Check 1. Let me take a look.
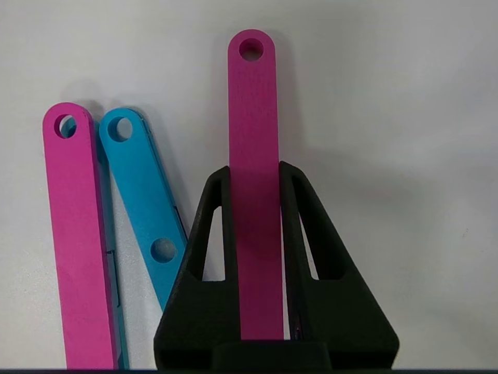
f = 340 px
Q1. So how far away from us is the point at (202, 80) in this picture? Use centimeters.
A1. 13.6

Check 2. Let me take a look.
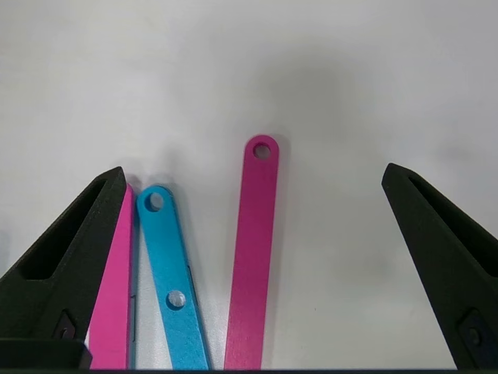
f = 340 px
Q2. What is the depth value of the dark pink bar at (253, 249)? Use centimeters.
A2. 16.7

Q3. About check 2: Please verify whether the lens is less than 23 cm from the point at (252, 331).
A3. Yes.

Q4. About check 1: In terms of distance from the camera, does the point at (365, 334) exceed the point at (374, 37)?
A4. No.

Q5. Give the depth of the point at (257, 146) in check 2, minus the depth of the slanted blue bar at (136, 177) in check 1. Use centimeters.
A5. 4.4

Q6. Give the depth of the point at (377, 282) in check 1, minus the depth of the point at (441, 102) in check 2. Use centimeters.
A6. -4.4

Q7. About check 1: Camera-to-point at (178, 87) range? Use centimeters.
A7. 13.6

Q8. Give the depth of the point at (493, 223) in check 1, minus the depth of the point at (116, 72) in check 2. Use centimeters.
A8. -5.3

